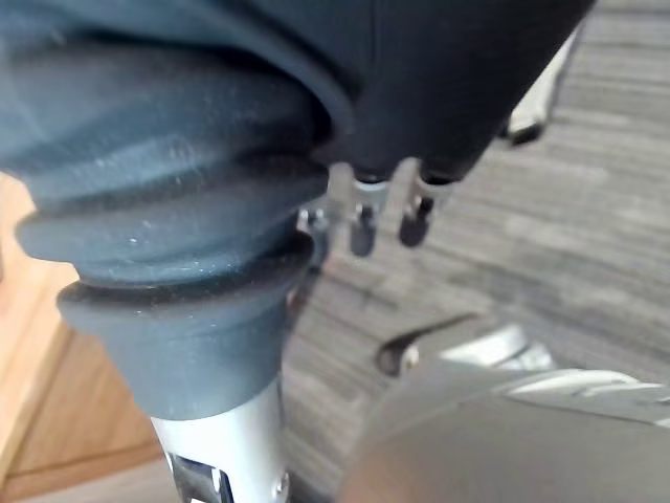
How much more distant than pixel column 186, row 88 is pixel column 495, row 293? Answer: About 18.9 in
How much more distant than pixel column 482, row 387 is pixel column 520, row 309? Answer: About 14.8 in
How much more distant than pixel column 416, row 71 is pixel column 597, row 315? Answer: About 16.0 in
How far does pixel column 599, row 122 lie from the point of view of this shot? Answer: About 20.6 in
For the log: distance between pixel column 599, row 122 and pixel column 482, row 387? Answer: About 24.6 in
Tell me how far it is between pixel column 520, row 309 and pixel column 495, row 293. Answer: About 1.7 in
